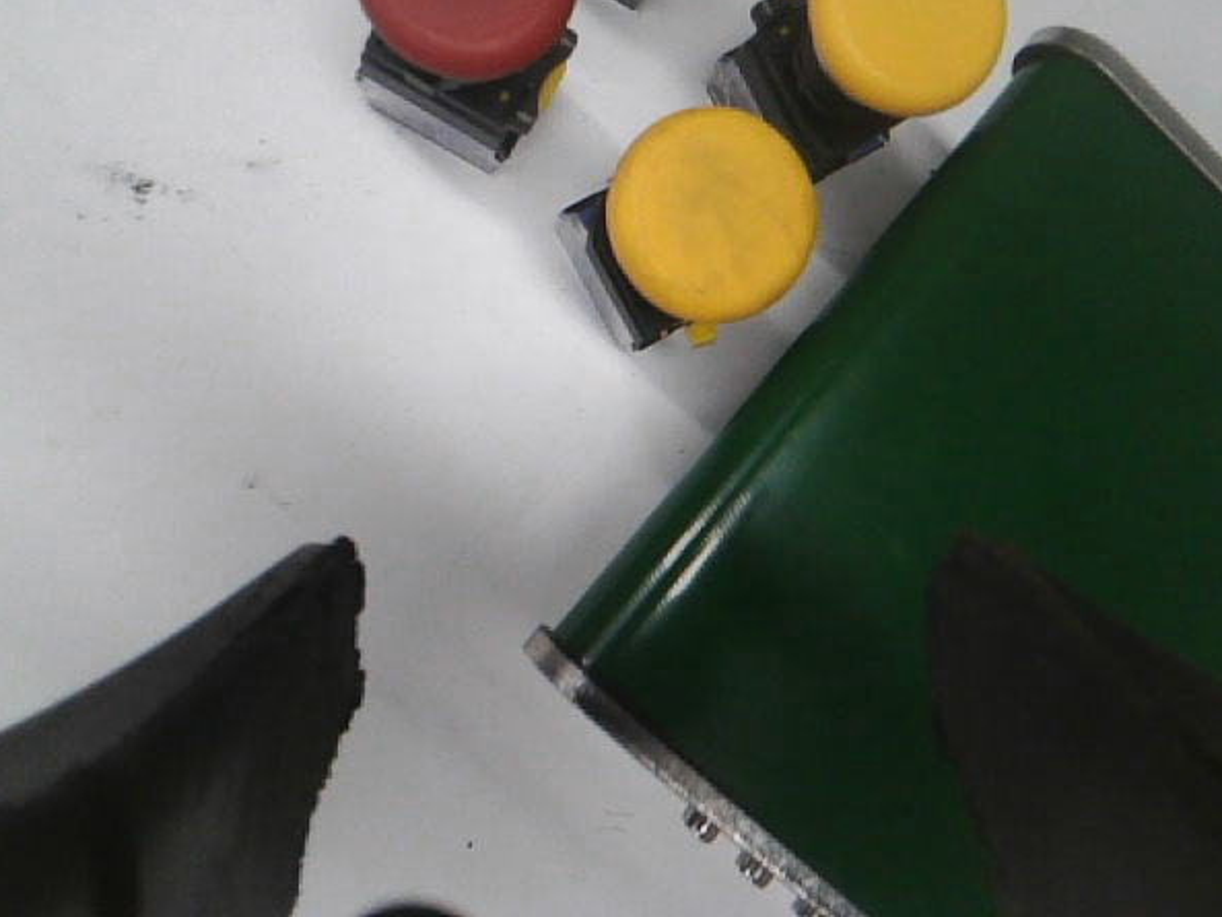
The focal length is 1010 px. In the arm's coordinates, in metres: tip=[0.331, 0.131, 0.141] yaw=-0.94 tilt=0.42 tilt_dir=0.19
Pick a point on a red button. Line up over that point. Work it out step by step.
Red button: pixel (470, 1)
Spot straight below the gripper: (533, 524)
Gap right in the image: about -0.022 m
Gap up in the image: about 0.098 m
Image right, in the arm's axes = (cos(yaw), sin(yaw)) = (cos(-0.94), sin(-0.94)) = (0.590, -0.808)
Image up, in the arm's axes = (-sin(yaw), cos(yaw)) = (0.808, 0.590)
Move = gap right * image right + gap up * image up = -0.022 * (0.590, -0.808) + 0.098 * (0.808, 0.590) = (0.066, 0.076) m
New position = tip + move = (0.331, 0.131) + (0.066, 0.076) = (0.397, 0.207) m
Distance to move = sqrt(0.066^2 + 0.076^2) = 0.101 m
Lined up to begin with (within 0.02 m)? 0.101 >= 0.02, so no
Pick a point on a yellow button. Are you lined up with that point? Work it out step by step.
Yellow button: pixel (909, 11)
Spot straight below the gripper: (533, 524)
Gap right in the image: about 0.058 m
Gap up in the image: about 0.105 m
Image right, in the arm's axes = (cos(yaw), sin(yaw)) = (cos(-0.94), sin(-0.94)) = (0.590, -0.808)
Image up, in the arm's axes = (-sin(yaw), cos(yaw)) = (0.808, 0.590)
Move = gap right * image right + gap up * image up = 0.058 * (0.590, -0.808) + 0.105 * (0.808, 0.590) = (0.119, 0.015) m
New position = tip + move = (0.331, 0.131) + (0.119, 0.015) = (0.450, 0.146) m
Distance to move = sqrt(0.119^2 + 0.015^2) = 0.120 m
Lined up (within 0.02 m)? 0.120 >= 0.02, so no
